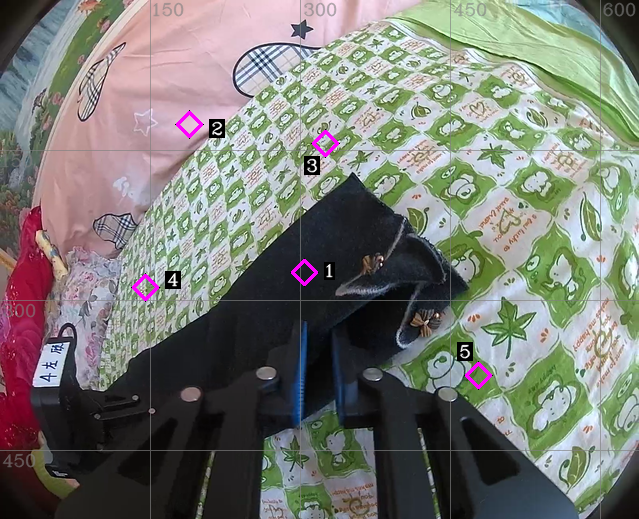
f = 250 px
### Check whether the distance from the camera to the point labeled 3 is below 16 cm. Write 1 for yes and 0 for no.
0

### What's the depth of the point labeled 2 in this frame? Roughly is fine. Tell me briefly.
The point labeled 2 sits about 39 cm away.

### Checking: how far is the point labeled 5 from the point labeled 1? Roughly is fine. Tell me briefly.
Somewhere around 12 cm.

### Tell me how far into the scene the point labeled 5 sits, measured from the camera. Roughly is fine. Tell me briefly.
About 9 cm.

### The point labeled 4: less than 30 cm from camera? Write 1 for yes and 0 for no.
0

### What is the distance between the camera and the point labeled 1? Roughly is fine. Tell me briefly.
Close to 16 cm.

